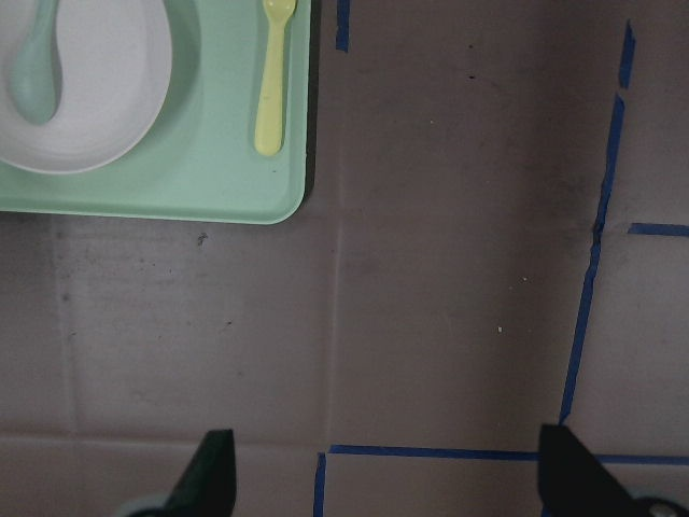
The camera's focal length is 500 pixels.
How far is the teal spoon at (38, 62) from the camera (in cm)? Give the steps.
True span ≈ 3.6 cm
Opposite edges: (13, 62), (58, 62)
Span in the image = 58 − 13 = 45 px
Depth = focal length × true span ÷ span in the image = 500 × 3.6 ÷ 45 = 40.0 cm
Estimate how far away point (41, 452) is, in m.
0.485
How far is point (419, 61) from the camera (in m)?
0.407
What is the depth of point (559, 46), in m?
0.405
